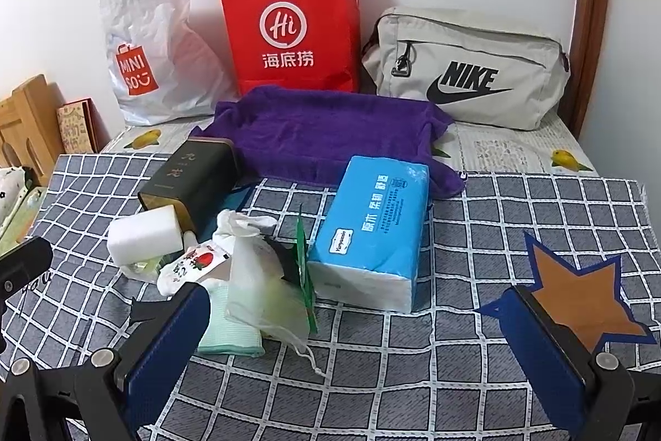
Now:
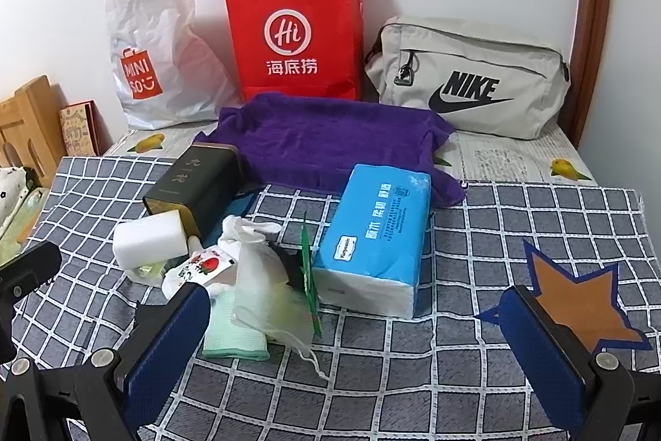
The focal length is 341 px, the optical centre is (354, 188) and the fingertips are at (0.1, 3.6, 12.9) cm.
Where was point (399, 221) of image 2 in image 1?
[396, 212]
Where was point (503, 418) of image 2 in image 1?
[504, 415]
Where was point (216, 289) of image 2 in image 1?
[210, 285]
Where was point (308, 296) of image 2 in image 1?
[304, 291]
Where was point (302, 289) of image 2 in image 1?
[298, 283]
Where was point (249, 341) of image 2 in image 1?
[244, 337]
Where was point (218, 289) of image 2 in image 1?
[212, 285]
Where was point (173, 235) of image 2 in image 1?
[168, 231]
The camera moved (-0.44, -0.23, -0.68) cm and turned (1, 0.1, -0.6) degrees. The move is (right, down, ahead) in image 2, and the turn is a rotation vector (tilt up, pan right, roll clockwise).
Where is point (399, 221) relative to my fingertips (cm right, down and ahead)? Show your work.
Same point in image 1: (396, 212)
Lens distortion: small
With the camera's turn undone = (396, 212) rotated by (-1, -0.1, 0.6) degrees = (395, 218)
Parallax in x = 395 - 399 = -4 px, too small to triangulate
Depth ~ 31.3 cm
Right of the camera = (x - centre x) * depth / focal length = (399 - 354) * 31.3 / 341 = 4.1 cm
Down from the camera = (y - centre y) * depth / focal length = (221 - 188) * 31.3 / 341 = 3.0 cm
Offset = (right, down, depth) - fingertips = (4.1, 3.0, 31.3) - (0.1, 3.6, 12.9) = (4.0, -0.6, 18.4) cm
Is that point where the fingertips would close? no
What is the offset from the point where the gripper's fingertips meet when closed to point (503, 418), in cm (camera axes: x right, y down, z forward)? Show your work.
Same point in image 1: (504, 415)
Lens distortion: too large to triangulate
Depth ~ 20.2 cm
Right of the camera ~ 11.6 cm
Down from the camera ~ 17.9 cm
Offset = (right, down, depth) - fingertips = (11.6, 17.9, 20.2) - (0.1, 3.6, 12.9) = (11.5, 14.3, 7.3) cm
Is that point where the fingertips would close? no
